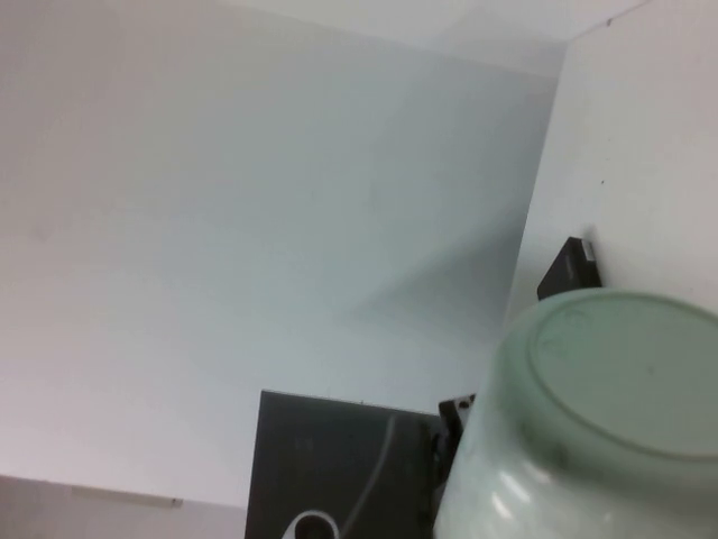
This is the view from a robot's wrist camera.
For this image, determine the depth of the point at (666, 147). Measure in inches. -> The distance from the camera to the point at (666, 147) is 32 inches.
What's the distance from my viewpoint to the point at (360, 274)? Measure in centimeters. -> In this image, the depth of the point at (360, 274) is roughly 123 centimeters.
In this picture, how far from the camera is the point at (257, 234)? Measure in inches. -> Along the camera's viewing axis, the point at (257, 234) is 47 inches out.
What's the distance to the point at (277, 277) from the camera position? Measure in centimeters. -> In camera coordinates, the point at (277, 277) has a depth of 121 centimeters.
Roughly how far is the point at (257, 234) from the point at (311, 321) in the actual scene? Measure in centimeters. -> The point at (257, 234) and the point at (311, 321) sit about 19 centimeters from each other.
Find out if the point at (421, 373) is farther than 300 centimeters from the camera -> No
